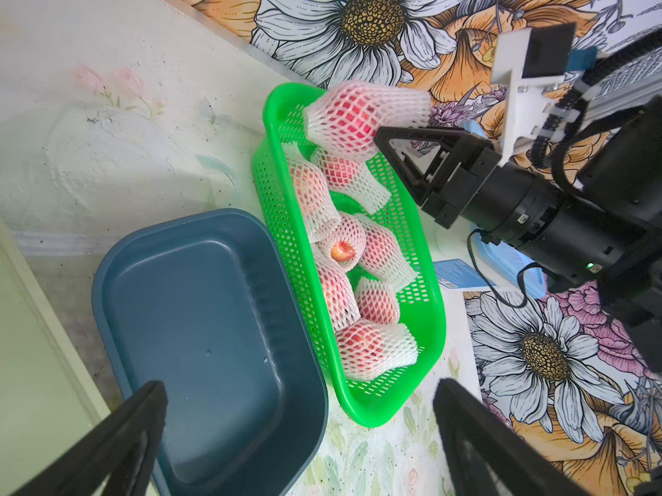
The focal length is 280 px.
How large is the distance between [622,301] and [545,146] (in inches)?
4.80

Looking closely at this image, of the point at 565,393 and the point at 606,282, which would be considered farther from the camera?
the point at 565,393

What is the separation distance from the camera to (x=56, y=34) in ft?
0.766

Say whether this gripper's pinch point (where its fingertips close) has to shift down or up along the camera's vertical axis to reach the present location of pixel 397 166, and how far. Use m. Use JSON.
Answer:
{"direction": "up", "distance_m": 0.120}

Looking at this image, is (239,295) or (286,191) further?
(239,295)

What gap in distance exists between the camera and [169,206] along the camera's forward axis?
0.921 ft

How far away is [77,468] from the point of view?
5.7 cm

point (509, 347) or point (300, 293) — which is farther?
point (509, 347)

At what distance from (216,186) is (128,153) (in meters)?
0.093

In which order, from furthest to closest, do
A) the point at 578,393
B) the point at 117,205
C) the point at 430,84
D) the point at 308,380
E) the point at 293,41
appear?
the point at 578,393, the point at 430,84, the point at 293,41, the point at 308,380, the point at 117,205

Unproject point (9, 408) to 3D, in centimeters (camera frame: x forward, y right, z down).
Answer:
(17.4, -22.5, 10.5)

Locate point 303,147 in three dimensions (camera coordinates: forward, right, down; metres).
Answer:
(0.414, -0.044, -0.143)

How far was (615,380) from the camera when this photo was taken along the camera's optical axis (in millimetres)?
658

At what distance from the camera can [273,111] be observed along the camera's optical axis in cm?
28.6

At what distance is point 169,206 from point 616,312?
401mm

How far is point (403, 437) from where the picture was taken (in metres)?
0.487

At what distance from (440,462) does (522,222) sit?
0.508 metres

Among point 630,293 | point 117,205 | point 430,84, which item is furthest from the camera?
point 430,84

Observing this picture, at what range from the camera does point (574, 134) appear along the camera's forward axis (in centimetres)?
23.2

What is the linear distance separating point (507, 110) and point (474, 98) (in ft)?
1.601

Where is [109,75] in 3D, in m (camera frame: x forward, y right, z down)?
(0.261, -0.230, -0.168)

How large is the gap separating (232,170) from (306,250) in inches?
6.05

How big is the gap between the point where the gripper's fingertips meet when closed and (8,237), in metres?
0.182

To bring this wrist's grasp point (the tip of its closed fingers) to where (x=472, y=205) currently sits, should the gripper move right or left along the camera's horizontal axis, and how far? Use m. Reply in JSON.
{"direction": "right", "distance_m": 0.128}

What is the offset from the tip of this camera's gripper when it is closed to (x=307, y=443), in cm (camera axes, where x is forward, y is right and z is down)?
(18.5, -1.6, 13.4)

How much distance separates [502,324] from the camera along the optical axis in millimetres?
800

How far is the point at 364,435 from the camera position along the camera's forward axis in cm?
42.3
